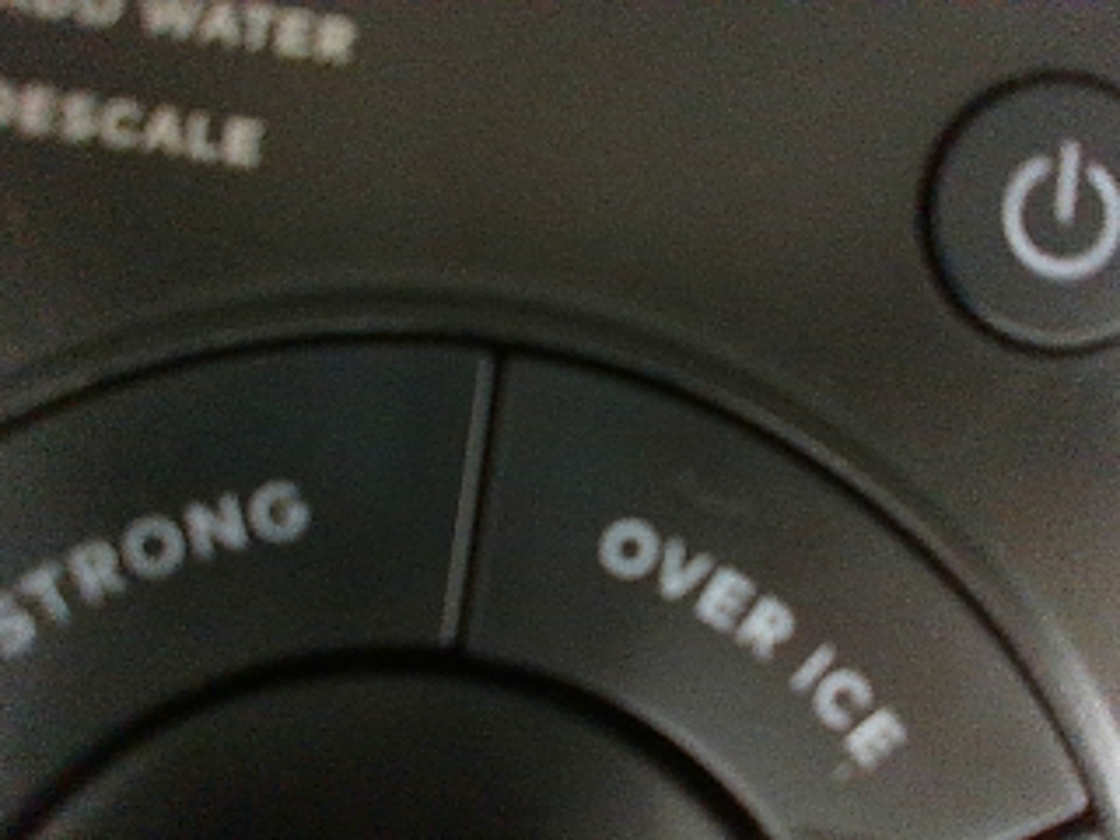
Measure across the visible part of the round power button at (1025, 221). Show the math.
Physical size ≈ 1.1 cm
Opposite edges: (1025, 92), (1025, 334)
Size in the image = 334 − 92 = 242 px
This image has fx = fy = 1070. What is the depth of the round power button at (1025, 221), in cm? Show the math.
Depth = focal length × physical size / size in the image = 1070 × 1.1 / 242 = 4.9 cm
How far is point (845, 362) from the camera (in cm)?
4.7
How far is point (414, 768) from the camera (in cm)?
4.5
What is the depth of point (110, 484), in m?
0.043
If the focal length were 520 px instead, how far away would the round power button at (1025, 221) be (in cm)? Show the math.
Depth = focal length × physical size / size in the image = 520 × 1.1 / 242 = 2.4 cm
